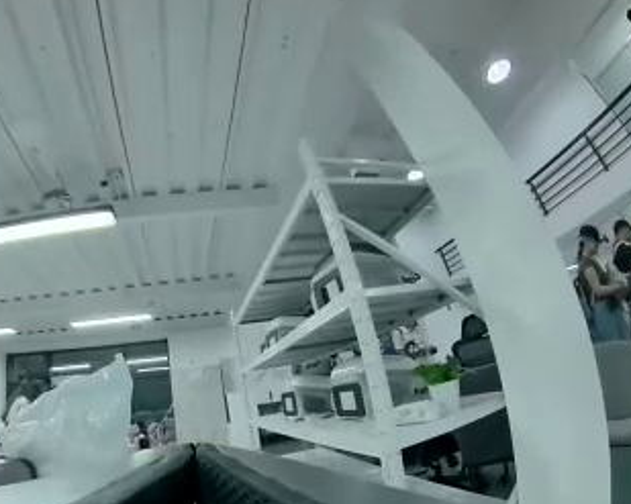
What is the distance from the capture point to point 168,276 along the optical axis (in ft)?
11.899

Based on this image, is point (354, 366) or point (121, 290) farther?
point (121, 290)

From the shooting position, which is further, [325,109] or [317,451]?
[317,451]

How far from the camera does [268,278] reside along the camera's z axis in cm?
177.9

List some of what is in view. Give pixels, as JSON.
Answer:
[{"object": "sheet", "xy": [70, 411]}]

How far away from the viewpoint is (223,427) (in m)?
4.291

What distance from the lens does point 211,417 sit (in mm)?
4289

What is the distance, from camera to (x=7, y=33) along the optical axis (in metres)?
0.844

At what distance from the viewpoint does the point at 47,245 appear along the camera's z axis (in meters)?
2.254

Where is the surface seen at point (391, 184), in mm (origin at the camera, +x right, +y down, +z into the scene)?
(297, -260, 1268)

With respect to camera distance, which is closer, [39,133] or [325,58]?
[39,133]

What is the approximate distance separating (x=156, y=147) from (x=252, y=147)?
696 millimetres

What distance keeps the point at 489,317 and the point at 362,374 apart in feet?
1.662

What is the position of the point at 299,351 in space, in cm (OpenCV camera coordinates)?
(-7.6, 57.8, 177.4)

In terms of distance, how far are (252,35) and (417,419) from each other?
1.852 metres

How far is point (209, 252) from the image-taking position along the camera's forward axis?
11.131 feet

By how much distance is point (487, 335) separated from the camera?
2.042 meters

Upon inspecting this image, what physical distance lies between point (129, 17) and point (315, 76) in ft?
3.607
